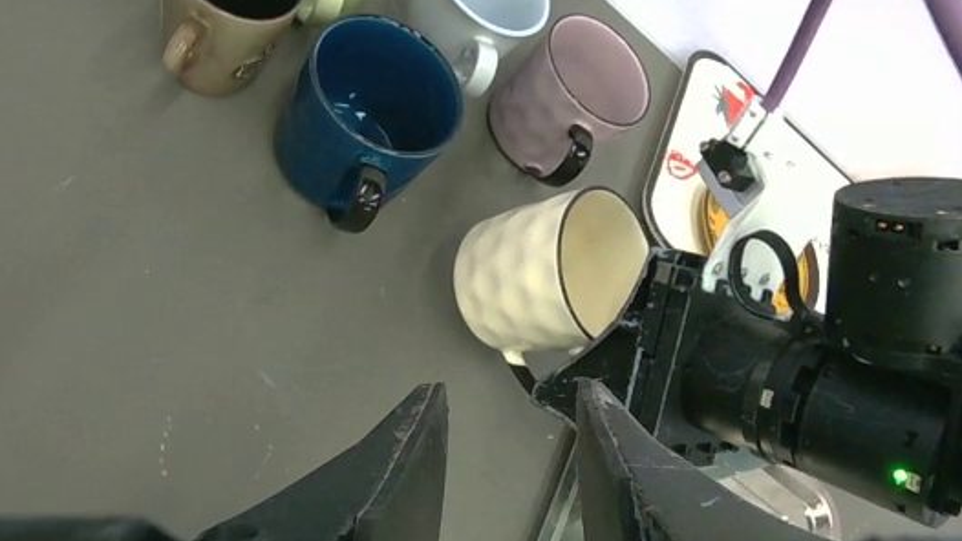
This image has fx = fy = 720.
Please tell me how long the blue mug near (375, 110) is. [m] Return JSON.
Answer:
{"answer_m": 0.11}
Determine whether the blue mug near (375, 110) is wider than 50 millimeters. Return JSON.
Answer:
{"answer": true}
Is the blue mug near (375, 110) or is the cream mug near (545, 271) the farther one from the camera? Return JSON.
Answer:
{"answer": "blue mug"}
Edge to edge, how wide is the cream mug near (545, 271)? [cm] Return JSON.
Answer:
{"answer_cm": 8}
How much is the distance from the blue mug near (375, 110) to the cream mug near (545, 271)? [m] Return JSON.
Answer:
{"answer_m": 0.17}
